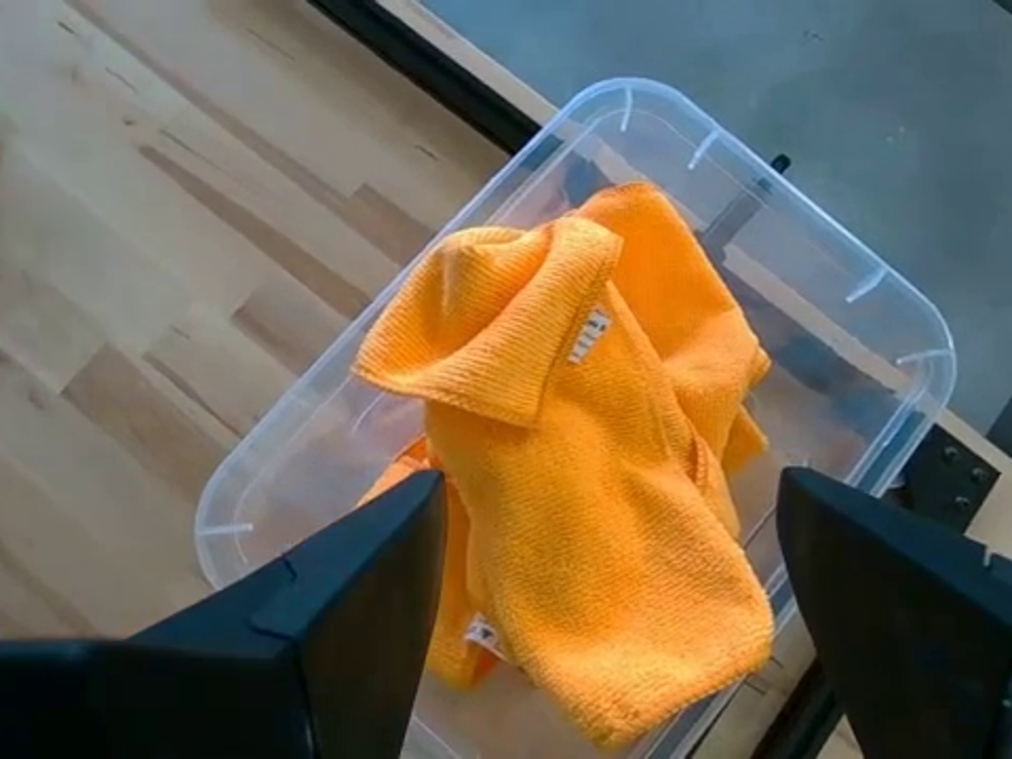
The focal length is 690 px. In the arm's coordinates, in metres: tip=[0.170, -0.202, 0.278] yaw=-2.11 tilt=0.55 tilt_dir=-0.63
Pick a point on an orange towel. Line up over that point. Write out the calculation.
Orange towel: at (587, 464)
Going straight down, the gripper lands at: (562, 506)
Offset right in the image ≈ 0.009 m
Offset up in the image ≈ 0.016 m
Image right, in the arm's axes = (cos(yaw), sin(yaw)) = (cos(-2.11), sin(-2.11)) = (-0.513, -0.858)
Image up, in the arm's axes = (-sin(yaw), cos(yaw)) = (0.858, -0.513)
Move = offset right × image right + offset up × image up = 0.009 × (-0.513, -0.858) + 0.016 × (0.858, -0.513) = (0.009, -0.016) m
New position = tip + move = (0.170, -0.202) + (0.009, -0.016) = (0.179, -0.218) m
Distance to move = √(0.009² + (-0.016)²) = 0.018 m
Already lined up (within 0.02 m)? 0.018 < 0.02, so yes
